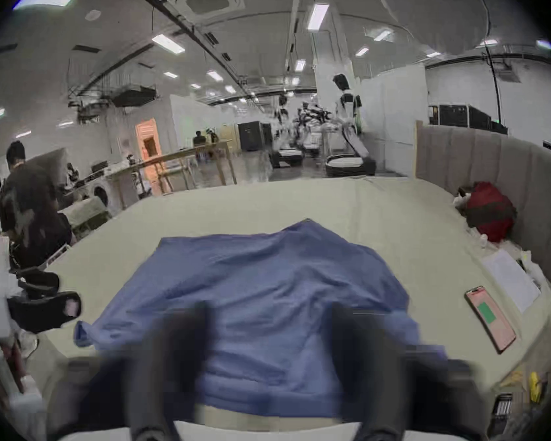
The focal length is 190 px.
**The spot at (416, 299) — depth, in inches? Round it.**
11 in

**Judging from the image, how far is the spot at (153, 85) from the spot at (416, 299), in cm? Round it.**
863 cm

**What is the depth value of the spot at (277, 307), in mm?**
299 mm

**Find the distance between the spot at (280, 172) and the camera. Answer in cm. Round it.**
352 cm

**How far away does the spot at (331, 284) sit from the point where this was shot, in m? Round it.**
0.33 m

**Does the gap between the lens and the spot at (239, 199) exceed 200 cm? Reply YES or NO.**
NO

